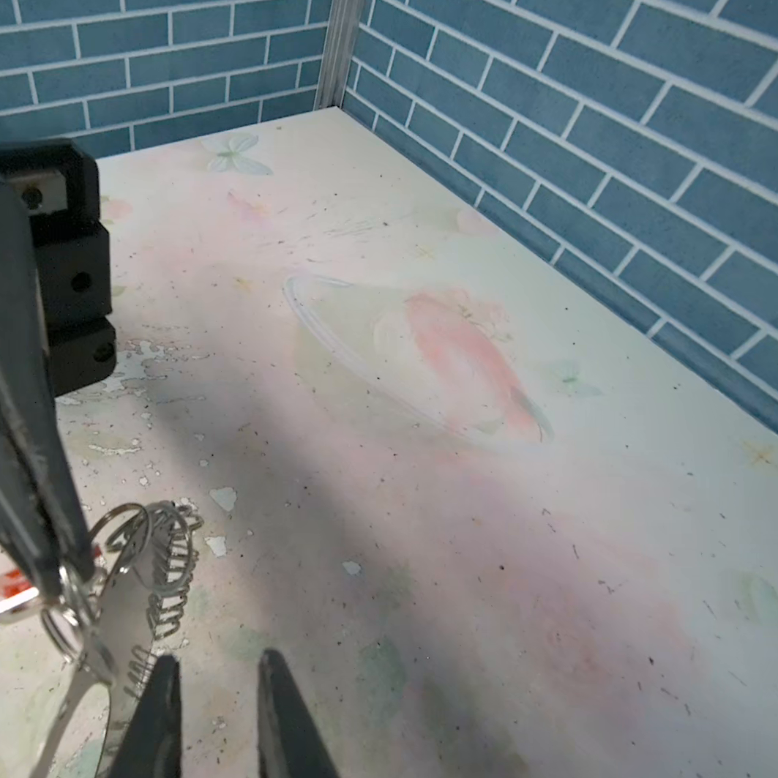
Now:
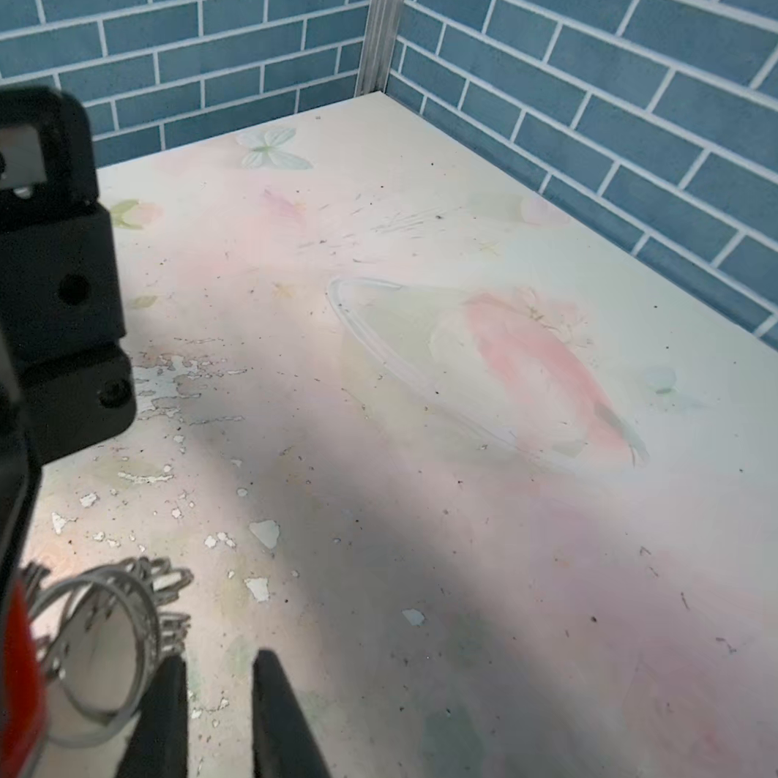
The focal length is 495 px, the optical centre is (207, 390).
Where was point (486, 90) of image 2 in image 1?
[429, 111]
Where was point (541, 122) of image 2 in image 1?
[476, 143]
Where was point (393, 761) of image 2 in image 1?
[331, 685]
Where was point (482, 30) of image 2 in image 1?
[426, 57]
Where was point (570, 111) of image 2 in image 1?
[500, 135]
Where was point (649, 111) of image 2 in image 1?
[563, 138]
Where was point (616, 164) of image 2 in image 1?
[537, 183]
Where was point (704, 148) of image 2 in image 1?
[606, 173]
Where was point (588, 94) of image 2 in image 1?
[514, 120]
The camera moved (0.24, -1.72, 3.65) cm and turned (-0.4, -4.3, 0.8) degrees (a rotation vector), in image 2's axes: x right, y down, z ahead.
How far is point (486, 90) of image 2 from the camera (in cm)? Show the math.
In image 1: (429, 111)
Lens distortion: small, but non-square pixels can throw off triangulation
Depth ≈ 61.4 cm
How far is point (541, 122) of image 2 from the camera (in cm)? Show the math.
In image 1: (476, 143)
Lens distortion: small, but non-square pixels can throw off triangulation
Depth ≈ 56.9 cm
